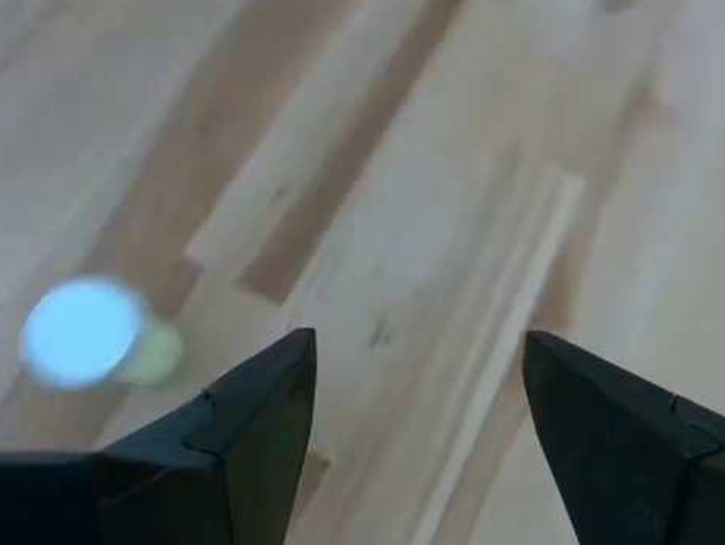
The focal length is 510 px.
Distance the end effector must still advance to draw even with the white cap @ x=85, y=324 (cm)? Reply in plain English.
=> To be level with the white cap @ x=85, y=324, the gripper must still advance 2.3 centimetres.
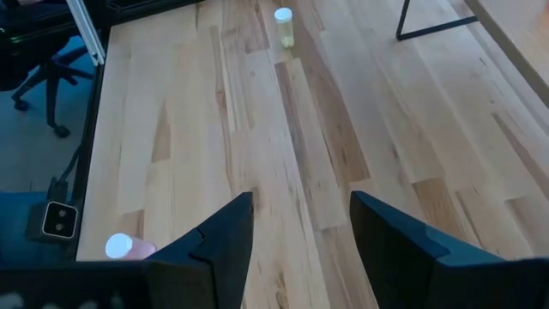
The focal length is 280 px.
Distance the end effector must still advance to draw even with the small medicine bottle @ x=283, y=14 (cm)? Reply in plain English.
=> To be level with the small medicine bottle @ x=283, y=14, the gripper must still advance 37.9 centimetres.
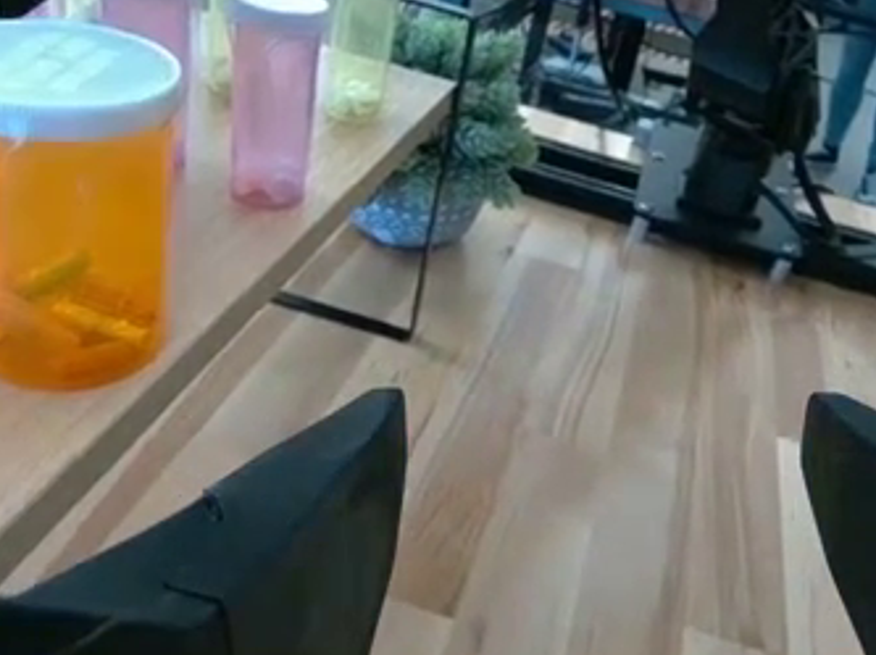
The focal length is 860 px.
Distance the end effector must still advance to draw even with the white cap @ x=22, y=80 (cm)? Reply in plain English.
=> To be level with the white cap @ x=22, y=80, the gripper must still advance 5.8 centimetres.
